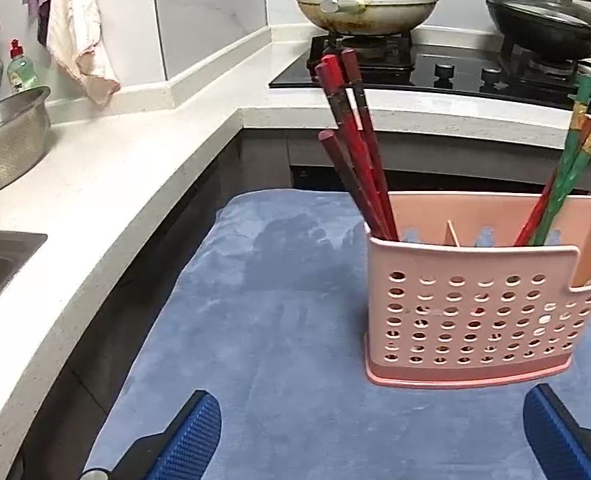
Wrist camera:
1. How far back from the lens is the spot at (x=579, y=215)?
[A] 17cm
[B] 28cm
B
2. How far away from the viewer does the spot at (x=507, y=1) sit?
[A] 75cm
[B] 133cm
A
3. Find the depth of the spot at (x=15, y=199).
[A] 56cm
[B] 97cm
A
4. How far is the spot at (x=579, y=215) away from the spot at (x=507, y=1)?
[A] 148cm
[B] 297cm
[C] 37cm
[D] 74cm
D
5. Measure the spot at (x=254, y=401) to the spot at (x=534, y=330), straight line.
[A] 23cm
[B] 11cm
A
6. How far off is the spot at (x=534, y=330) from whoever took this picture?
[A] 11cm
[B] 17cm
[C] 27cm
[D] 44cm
C
